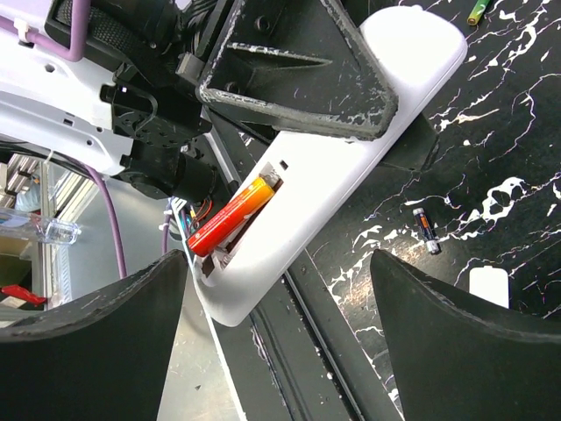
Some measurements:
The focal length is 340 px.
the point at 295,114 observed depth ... 4.5 inches
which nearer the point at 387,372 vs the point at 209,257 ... the point at 209,257
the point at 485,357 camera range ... 2.6 inches
